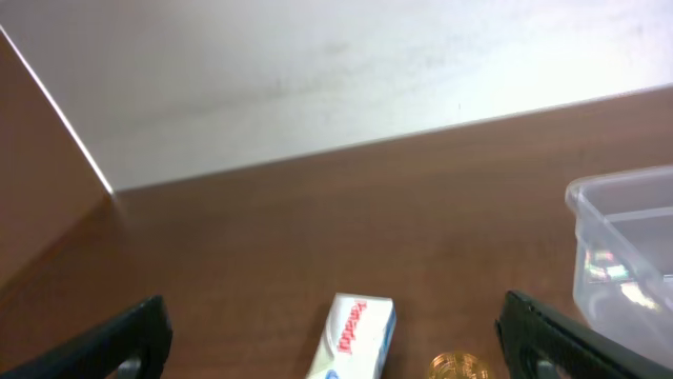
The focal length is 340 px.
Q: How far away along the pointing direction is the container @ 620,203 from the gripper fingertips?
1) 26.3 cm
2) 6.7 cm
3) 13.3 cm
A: 3
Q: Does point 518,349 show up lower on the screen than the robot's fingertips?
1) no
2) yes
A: 2
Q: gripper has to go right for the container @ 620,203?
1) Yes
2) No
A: 1
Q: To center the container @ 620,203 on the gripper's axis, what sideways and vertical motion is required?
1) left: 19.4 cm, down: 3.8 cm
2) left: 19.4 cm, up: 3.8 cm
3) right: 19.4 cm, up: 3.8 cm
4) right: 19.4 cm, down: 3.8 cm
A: 4
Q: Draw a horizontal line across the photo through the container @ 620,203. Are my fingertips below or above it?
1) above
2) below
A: 2
